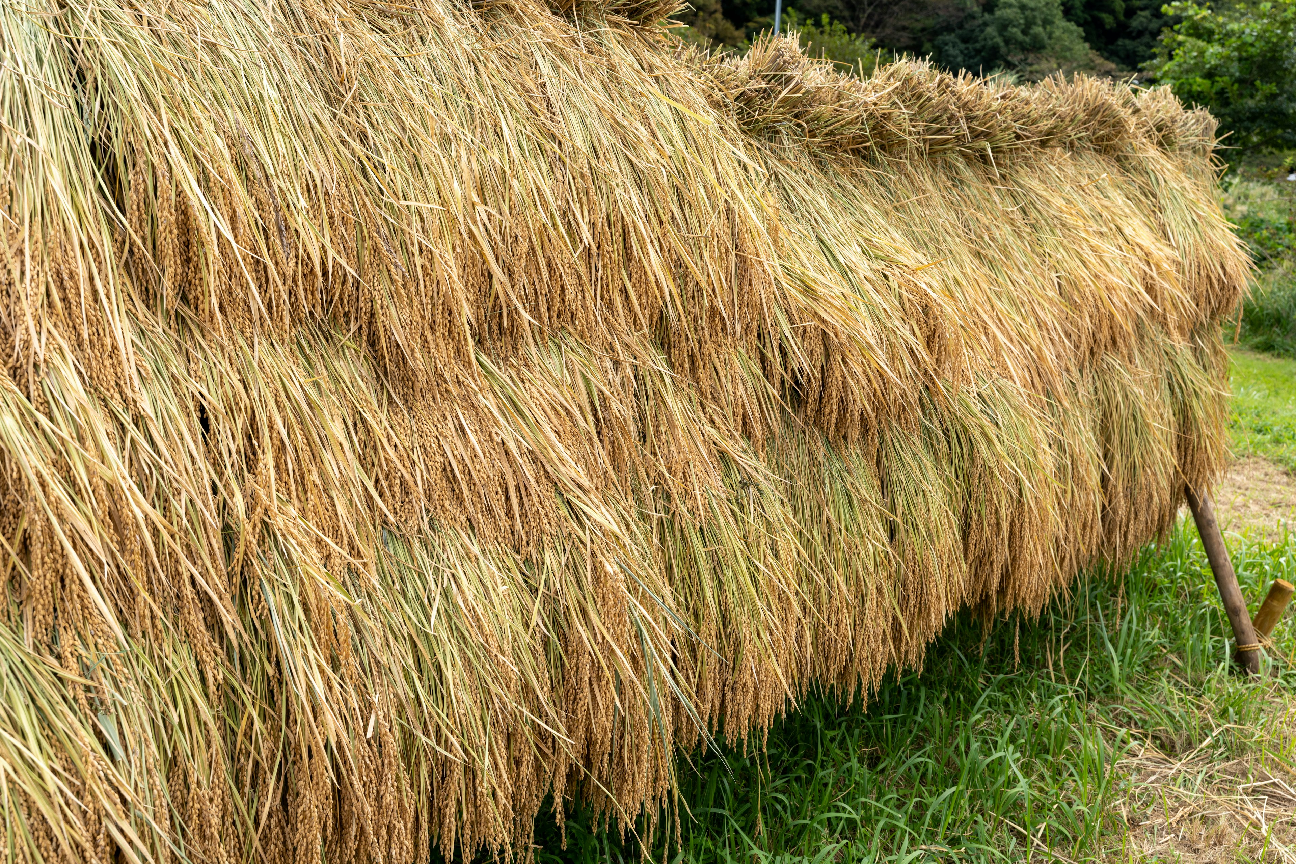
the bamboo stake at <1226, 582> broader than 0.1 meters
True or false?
false

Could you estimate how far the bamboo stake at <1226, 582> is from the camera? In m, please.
3.25

